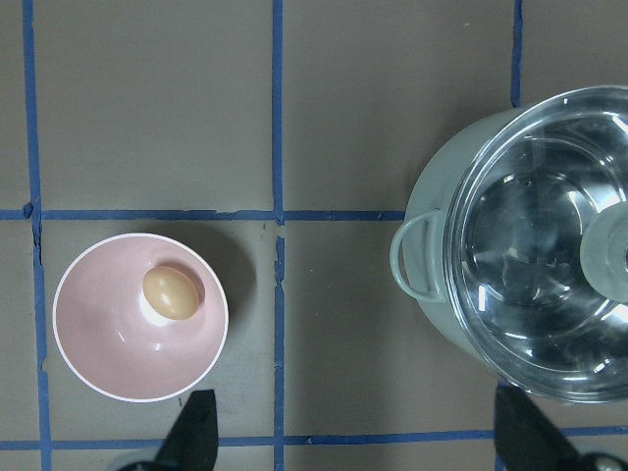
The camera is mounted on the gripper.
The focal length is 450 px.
- depth of the egg at pixel x=171, y=291
Tell me briefly.
- That's 16.7 inches.
- How much does the egg at pixel x=171, y=291 measure along its longest side? Tell me briefly.
- around 2.3 inches
- Is the egg at pixel x=171, y=291 more than 3.7 inches wide, edge to edge?
- no
